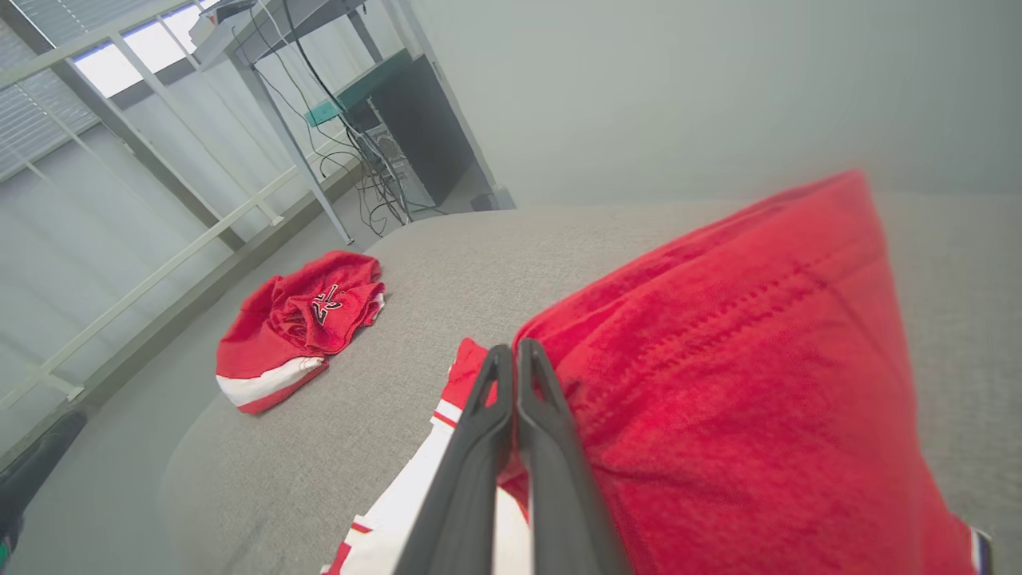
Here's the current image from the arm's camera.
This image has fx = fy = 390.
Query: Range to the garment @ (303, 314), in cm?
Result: 41.1 cm.
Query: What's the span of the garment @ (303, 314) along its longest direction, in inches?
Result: 8.4 in.
